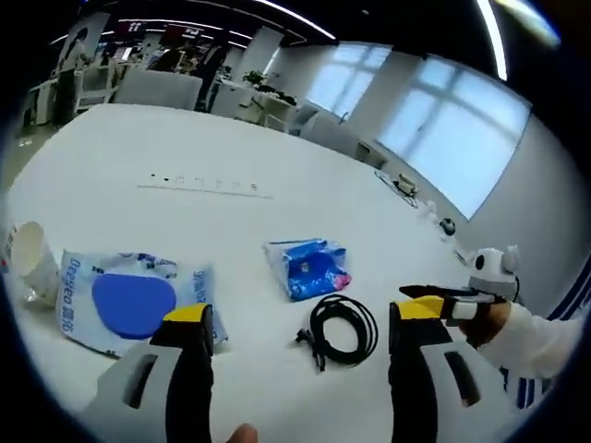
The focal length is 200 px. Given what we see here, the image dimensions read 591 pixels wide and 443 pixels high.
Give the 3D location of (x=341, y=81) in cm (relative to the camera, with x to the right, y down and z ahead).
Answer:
(76.5, -262.3, 297.2)

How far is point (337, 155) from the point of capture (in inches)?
44.07

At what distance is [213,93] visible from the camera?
2212 mm

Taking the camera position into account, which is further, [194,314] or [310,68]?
[310,68]

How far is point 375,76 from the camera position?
93.36 inches

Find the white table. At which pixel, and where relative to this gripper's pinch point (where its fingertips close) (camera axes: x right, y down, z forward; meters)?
[185,148], offset (-0.302, -0.239, 0.299)

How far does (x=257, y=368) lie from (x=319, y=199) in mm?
445

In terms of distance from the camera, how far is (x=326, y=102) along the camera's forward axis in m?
3.269

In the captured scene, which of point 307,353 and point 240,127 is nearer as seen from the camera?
point 307,353

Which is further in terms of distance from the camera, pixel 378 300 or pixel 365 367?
pixel 378 300

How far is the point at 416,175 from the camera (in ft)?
6.616

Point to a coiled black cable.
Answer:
(342, 328)

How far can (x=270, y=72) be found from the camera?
465.8cm

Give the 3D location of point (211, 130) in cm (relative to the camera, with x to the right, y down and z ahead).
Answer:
(-31.4, -31.5, 58.6)

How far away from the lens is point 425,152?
75.50 inches

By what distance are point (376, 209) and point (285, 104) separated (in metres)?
2.925

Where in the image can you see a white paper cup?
(30,263)

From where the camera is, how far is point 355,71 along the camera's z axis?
105.96 inches

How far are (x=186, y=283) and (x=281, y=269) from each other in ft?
0.454

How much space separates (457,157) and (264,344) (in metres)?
2.457
